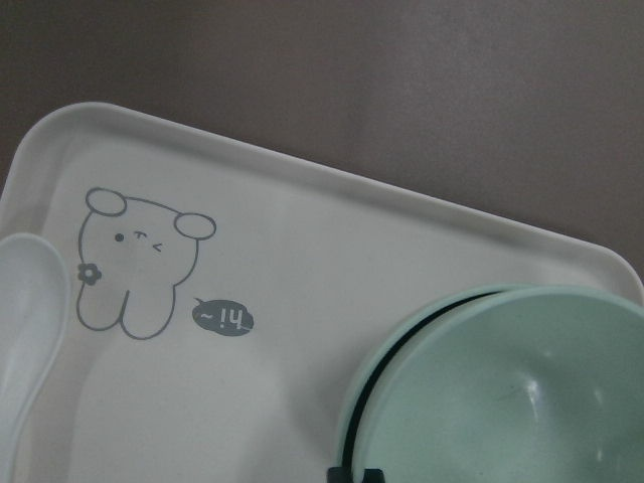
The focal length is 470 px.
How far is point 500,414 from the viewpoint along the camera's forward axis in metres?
0.20

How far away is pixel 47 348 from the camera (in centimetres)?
19.7

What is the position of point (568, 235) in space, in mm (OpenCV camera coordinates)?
(127, -4, 242)

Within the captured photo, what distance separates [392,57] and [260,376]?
0.555 ft

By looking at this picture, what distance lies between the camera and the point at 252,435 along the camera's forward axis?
216 mm

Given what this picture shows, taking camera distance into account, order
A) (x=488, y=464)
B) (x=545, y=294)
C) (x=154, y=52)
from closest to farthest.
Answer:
(x=545, y=294) → (x=488, y=464) → (x=154, y=52)

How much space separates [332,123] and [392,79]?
3.8 centimetres

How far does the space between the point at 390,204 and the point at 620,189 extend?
4.96 inches

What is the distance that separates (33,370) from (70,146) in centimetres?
9.9

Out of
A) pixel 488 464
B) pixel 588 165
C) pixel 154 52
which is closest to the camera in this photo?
pixel 488 464

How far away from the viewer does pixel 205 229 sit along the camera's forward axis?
0.717ft

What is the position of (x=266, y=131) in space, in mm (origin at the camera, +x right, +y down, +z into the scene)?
(-27, -54, 226)

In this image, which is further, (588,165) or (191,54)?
(588,165)

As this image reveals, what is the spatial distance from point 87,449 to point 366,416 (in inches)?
5.00

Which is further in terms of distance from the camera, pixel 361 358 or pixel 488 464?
pixel 361 358

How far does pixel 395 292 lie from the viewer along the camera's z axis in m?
0.23

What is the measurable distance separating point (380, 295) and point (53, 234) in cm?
15.3

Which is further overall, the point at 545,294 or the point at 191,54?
the point at 191,54

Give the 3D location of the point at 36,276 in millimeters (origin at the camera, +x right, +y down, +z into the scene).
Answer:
(-119, 13, 195)

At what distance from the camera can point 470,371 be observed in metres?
0.19

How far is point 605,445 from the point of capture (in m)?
0.19

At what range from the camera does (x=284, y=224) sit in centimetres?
22.3

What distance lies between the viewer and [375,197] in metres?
0.23
